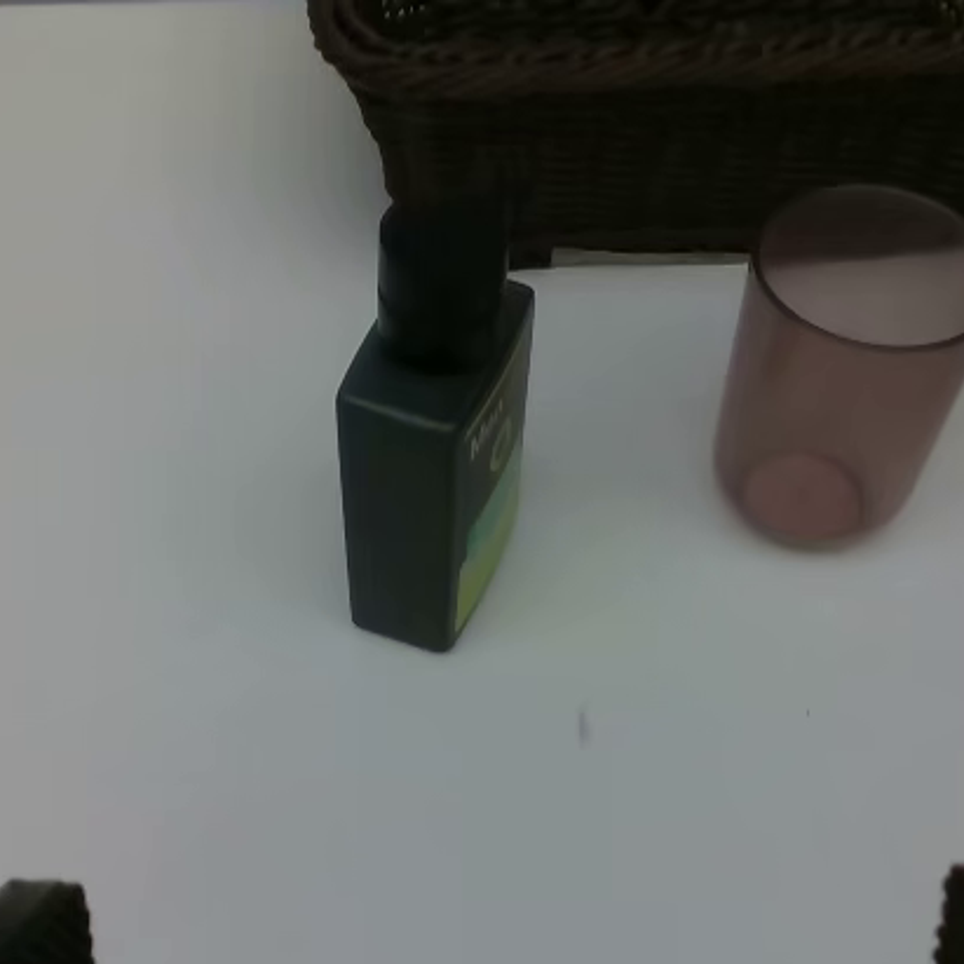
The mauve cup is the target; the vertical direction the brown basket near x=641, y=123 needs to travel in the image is down.
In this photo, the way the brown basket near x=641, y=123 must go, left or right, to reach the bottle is left.
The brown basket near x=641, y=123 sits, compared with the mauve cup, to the left in the photo.
